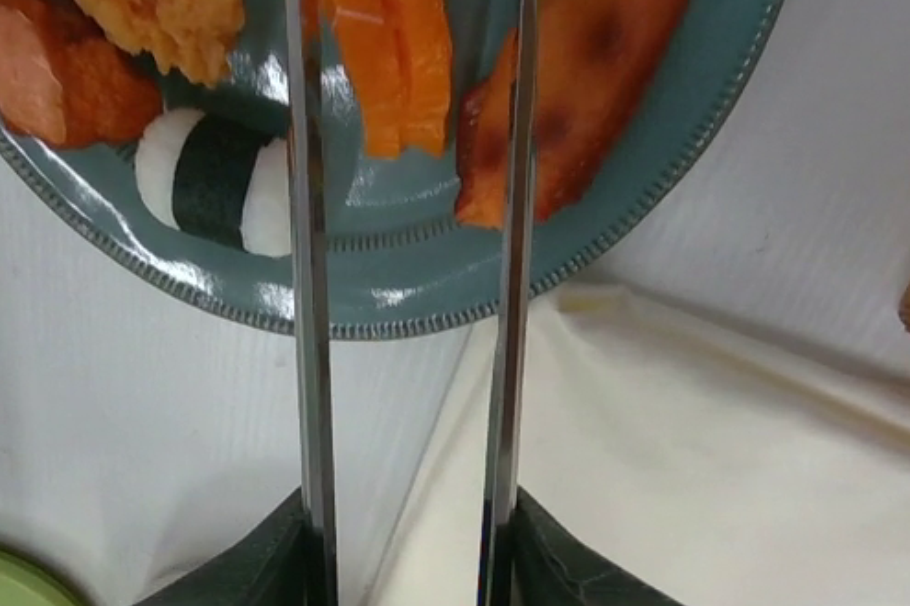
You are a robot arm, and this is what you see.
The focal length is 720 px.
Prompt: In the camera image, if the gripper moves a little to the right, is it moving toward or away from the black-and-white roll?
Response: Away from

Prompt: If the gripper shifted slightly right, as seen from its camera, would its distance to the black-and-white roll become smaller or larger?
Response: Larger

